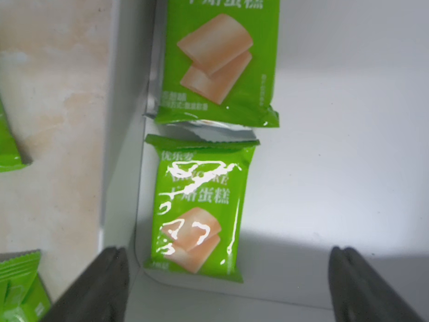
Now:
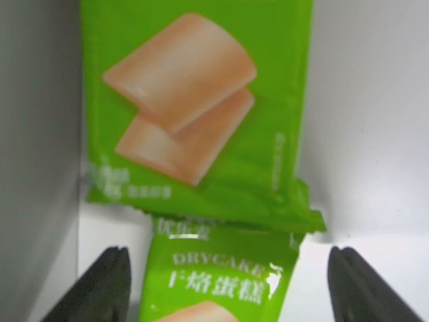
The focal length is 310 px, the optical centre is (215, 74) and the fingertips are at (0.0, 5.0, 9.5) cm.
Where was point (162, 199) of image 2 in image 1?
[202, 110]
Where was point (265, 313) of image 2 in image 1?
[232, 208]
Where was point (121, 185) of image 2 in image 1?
[181, 102]
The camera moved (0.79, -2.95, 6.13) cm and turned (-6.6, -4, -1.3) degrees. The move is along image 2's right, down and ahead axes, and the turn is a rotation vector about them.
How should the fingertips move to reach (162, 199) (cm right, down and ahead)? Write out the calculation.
Match in image 1: (202, 110)
Lens distortion: small
With the camera's turn undone = (202, 110) rotated by (6.6, 4, 1.3) degrees = (223, 74)
Disparity in y = 74 - 199 = -125 px
Pixels from centre = 74 - 74 = 0 px
Depth = (focal length * move down - pixels from centre * move ahead) / disparity = (310 * (-2.95) - 0 * 6.13) / (-125) = (-914.5 - 0) / (-125) = -914.5 / (-125) = 7.3 cm
Right of the camera ~ -1.3 cm
Down from the camera ~ 2.7 cm
Offset = (right, down, depth) - fingertips = (-1.3, 2.7, 7.3) - (0.0, 5.0, 9.5) = (-1.3, -2.3, -2.2) cm
Would the fingertips close on that exact spot? no
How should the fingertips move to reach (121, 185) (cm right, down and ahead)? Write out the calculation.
Match in image 1: (181, 102)
Lens distortion: small
With the camera's turn undone = (181, 102) rotated by (6.6, 4, 1.3) degrees = (203, 66)
Disparity in y = 66 - 185 = -119 px
Pixels from centre = 66 - 74 = -8 px
Depth = (focal length * move down - pixels from centre * move ahead) / disparity = (310 * (-2.95) - (-8) * 6.13) / (-119) = (-914.5 - (-49.04)) / (-119) = -865.46 / (-119) = 7.3 cm
Right of the camera ~ -2.2 cm
Down from the camera ~ 2.4 cm
Offset = (right, down, depth) - fingertips = (-2.2, 2.4, 7.3) - (0.0, 5.0, 9.5) = (-2.2, -2.6, -2.2) cm
Would the fingertips close on that exact spot? no
